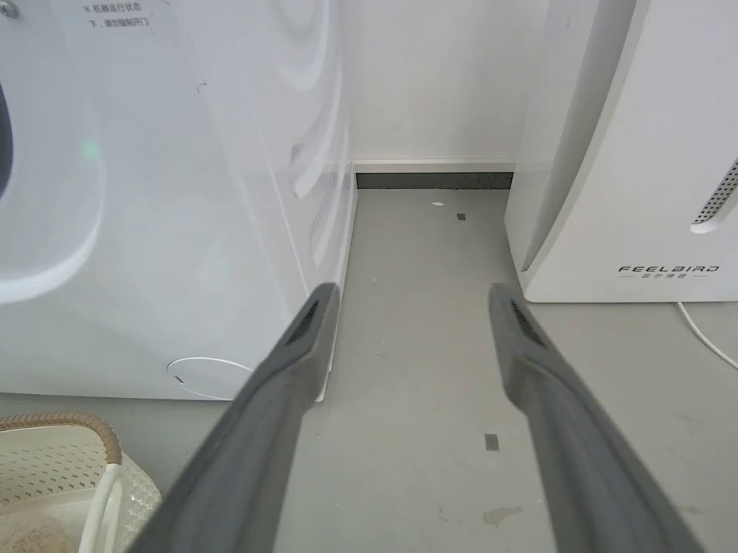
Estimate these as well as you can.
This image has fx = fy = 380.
<question>Let me know the depth of the point at column 201, row 201.</question>
<answer>The depth of the point at column 201, row 201 is 264 millimetres.</answer>
<question>how far is it the point at column 639, row 434 to the point at column 335, row 105</question>
<answer>The point at column 335, row 105 lies at a distance from the point at column 639, row 434 of about 630 millimetres.</answer>
<question>How far does the point at column 210, row 90 lie from the point of view of this shot?</question>
<answer>The z-distance from the camera to the point at column 210, row 90 is 212 millimetres.</answer>
<question>The point at column 335, row 105 farther than the point at column 706, row 114 by?</question>
<answer>The difference in camera distance, the point at column 335, row 105 minus the point at column 706, row 114, is 270 millimetres.</answer>
<question>distance camera the point at column 639, row 434</question>
<answer>The point at column 639, row 434 appears at a camera distance of 448 millimetres.</answer>
<question>Looking at this photo, what's the depth of the point at column 663, row 326?</question>
<answer>Looking through the camera, the point at column 663, row 326 is about 542 millimetres away.</answer>
